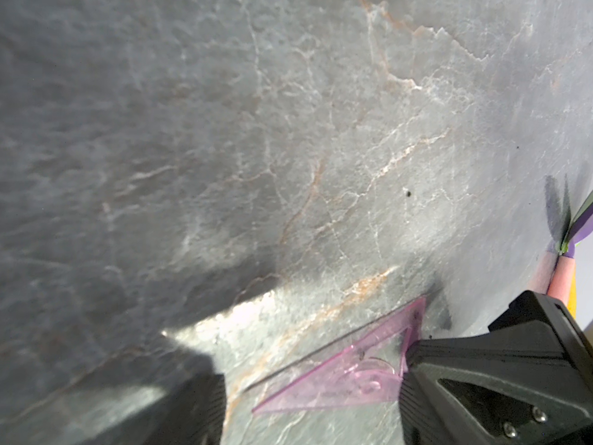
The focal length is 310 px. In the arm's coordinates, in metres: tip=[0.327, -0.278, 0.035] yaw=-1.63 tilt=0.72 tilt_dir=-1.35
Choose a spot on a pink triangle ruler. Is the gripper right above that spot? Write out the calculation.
Pink triangle ruler: pixel (352, 380)
Going straight down, the gripper lands at: (269, 352)
Offset right in the image ≈ 0.047 m
Offset up in the image ≈ -0.040 m
Image right, in the arm's axes = (cos(yaw), sin(yaw)) = (cos(-1.63), sin(-1.63)) = (-0.059, -0.998)
Image up, in the arm's axes = (-sin(yaw), cos(yaw)) = (0.998, -0.059)
Move = offset right × image right + offset up × image up = 0.047 × (-0.059, -0.998) + (-0.040) × (0.998, -0.059) = (-0.043, -0.045) m
Target = tip + move = (0.327, -0.278) + (-0.043, -0.045) = (0.284, -0.323) m
Distance to move = √((-0.043)² + (-0.045)²) = 0.062 m
Lined up (within 0.02 m)? 0.062 ≥ 0.02, so no
